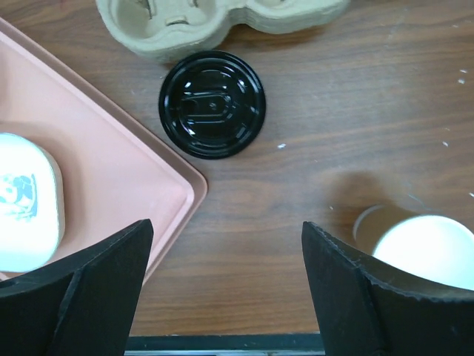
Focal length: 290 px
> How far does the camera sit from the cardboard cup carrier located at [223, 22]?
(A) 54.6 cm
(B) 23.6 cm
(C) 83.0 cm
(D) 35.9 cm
(B)
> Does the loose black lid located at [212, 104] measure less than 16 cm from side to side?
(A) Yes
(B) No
(A)
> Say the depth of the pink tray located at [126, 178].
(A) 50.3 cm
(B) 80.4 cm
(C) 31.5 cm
(C)
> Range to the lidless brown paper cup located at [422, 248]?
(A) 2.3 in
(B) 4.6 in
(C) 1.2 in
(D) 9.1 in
(D)
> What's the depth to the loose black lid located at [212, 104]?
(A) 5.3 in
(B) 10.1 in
(B)
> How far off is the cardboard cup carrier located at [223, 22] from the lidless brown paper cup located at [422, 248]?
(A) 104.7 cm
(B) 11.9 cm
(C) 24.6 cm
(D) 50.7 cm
(C)
